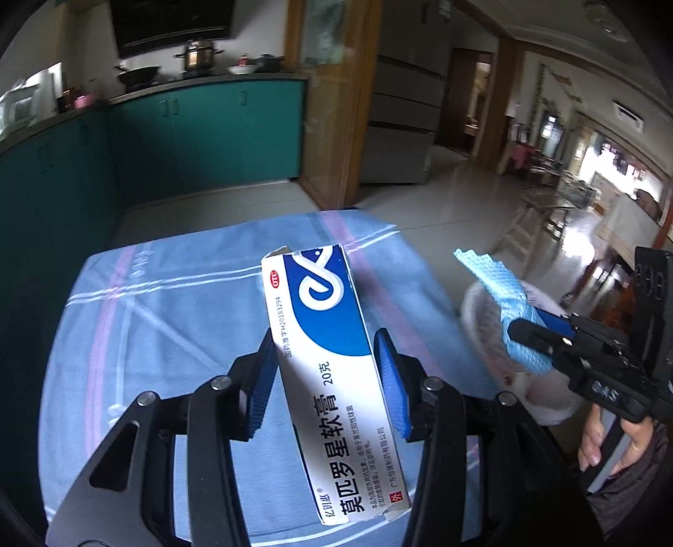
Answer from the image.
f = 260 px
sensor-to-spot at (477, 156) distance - 3.39 m
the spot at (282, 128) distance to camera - 1.48 m
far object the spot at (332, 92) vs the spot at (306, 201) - the spot at (306, 201)
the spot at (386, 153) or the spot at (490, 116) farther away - the spot at (490, 116)
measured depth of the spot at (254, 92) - 1.25 m
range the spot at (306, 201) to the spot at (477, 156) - 3.46 m
